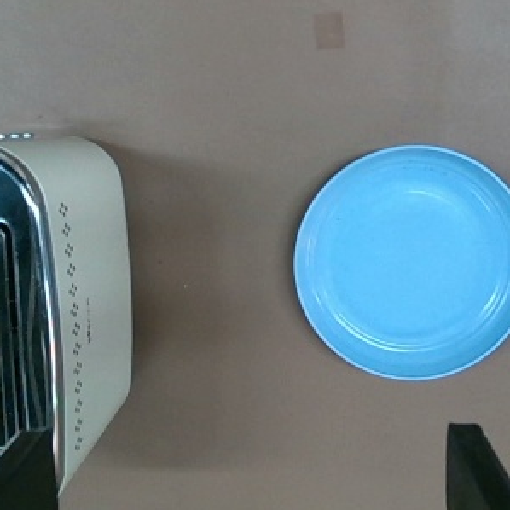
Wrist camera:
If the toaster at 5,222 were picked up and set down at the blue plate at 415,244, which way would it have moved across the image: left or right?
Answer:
right
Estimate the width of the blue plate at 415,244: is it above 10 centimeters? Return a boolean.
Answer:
true
